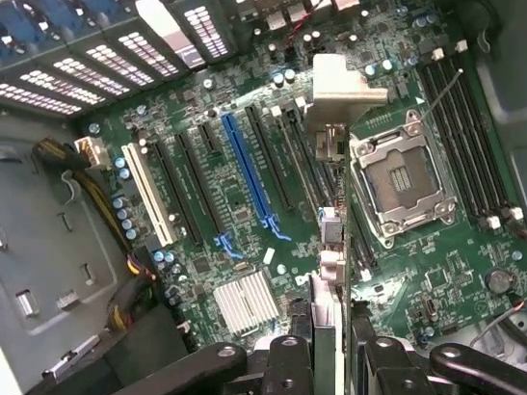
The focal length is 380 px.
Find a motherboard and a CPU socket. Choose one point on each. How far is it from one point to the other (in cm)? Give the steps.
Motherboard: pixel (222, 187), depth ≈ 31.2 cm
CPU socket: pixel (403, 189), depth ≈ 31.5 cm
Gap in the image plane ≈ 14.9 cm
Depth gap = 31.5 − 31.2 = 0.3 cm
Distance = √(gap in the image plane² + depth gap²) = √(14.9² + 0.3²) = 14.9 cm
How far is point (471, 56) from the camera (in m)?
0.311
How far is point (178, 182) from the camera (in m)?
0.310
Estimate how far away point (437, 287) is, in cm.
32.5
